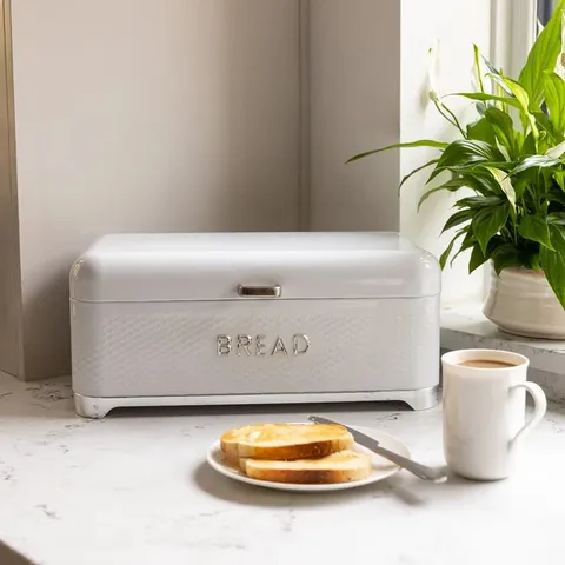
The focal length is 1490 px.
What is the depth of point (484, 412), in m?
1.447
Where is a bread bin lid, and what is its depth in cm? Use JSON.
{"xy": [254, 267], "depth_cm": 165.9}
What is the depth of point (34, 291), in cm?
183.2
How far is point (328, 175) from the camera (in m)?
2.056
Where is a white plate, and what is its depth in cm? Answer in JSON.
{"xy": [377, 471], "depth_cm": 145.6}
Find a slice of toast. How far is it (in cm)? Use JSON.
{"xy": [285, 440], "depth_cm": 146.5}
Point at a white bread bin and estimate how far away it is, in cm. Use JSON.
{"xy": [254, 320], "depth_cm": 166.7}
